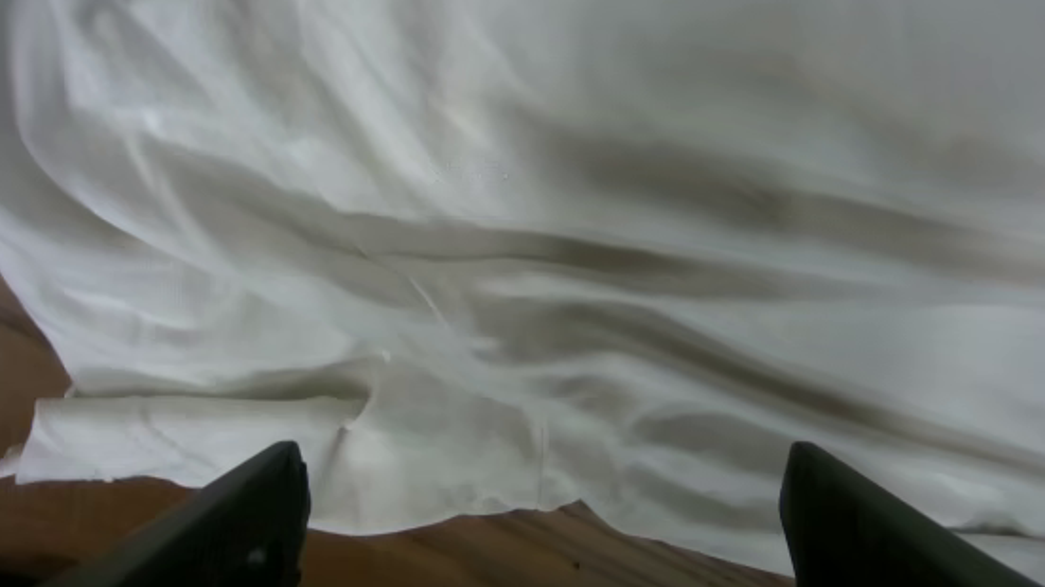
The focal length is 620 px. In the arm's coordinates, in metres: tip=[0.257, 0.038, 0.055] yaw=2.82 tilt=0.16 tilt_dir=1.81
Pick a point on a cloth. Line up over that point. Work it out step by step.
Cloth: at (542, 207)
Where the gripper would land: (525, 236)
Offset right in the image ≈ 0.003 m
Offset up in the image ≈ 0.009 m
Image right, in the arm's axes = (cos(yaw), sin(yaw)) = (cos(2.82), sin(2.82)) = (-0.949, 0.316)
Image up, in the arm's axes = (-sin(yaw), cos(yaw)) = (-0.316, -0.949)
Move = offset right * image right + offset up * image up = 0.003 * (-0.949, 0.316) + 0.009 * (-0.316, -0.949) = (-0.006, -0.008) m
New position = tip + move = (0.257, 0.038) + (-0.006, -0.008) = (0.251, 0.030) m
Length of the move = sqrt((-0.006)^2 + (-0.008)^2) = 0.010 m
Lined up before moving (within 0.02 m)? 0.010 < 0.02, so yes
